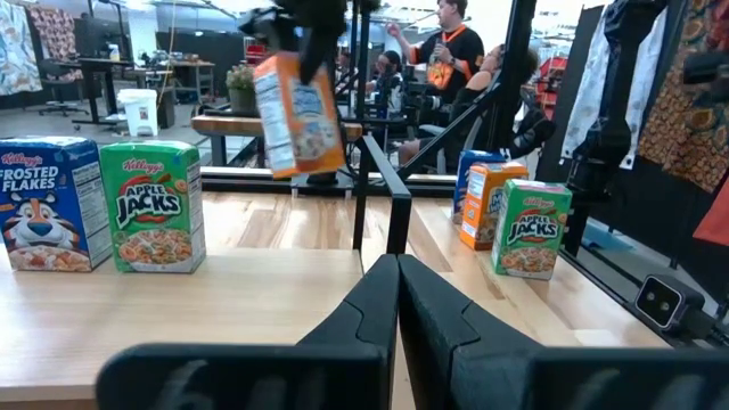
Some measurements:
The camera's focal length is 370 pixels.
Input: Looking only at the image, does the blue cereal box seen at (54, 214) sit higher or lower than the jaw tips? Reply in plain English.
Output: In the image, the blue cereal box seen at (54, 214) appears higher than the jaw tips.
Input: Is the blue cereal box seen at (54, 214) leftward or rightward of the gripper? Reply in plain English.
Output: For alignment with the blue cereal box seen at (54, 214), the direction of travel is left.
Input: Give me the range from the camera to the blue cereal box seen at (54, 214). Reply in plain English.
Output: The blue cereal box seen at (54, 214) appears at a camera distance of 13in.
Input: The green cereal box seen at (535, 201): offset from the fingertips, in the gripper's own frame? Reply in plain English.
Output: The TCP reaches the green cereal box seen at (535, 201) after a tool-frame translation of 8in to the right, 4in down and 13in forward.
